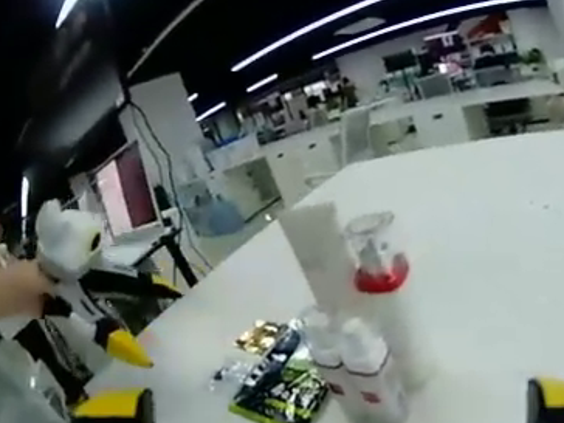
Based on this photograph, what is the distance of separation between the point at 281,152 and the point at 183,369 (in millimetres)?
2755

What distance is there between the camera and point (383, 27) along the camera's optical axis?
4.523 meters

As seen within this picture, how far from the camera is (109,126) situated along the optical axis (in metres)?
0.637

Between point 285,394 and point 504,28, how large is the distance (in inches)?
230.27

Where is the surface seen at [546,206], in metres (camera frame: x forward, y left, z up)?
(0.413, -0.436, 0.019)

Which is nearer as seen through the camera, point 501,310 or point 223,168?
point 501,310

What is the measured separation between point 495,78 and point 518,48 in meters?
2.044

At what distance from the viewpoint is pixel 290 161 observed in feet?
9.815

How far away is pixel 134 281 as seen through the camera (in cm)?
36.9

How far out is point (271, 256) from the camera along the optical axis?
2.320 feet

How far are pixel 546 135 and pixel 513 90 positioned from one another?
6.253ft

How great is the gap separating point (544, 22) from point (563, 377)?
19.393 ft

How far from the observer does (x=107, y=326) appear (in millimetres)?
277

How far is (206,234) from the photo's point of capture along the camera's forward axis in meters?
3.893

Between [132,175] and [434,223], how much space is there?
713 millimetres

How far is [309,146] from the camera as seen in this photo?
2.846 metres

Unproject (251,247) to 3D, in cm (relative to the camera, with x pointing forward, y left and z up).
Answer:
(82.3, 7.8, -8.9)

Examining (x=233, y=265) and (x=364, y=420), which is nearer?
(x=364, y=420)

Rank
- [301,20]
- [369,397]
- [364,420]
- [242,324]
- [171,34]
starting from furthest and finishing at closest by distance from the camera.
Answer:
[301,20], [171,34], [242,324], [364,420], [369,397]

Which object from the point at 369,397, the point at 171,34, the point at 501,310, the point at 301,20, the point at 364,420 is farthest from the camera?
the point at 301,20

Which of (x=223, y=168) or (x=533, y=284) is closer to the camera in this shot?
(x=533, y=284)

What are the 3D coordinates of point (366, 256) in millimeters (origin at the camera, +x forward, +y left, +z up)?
(231, -62, -33)

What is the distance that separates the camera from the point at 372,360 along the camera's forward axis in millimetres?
200
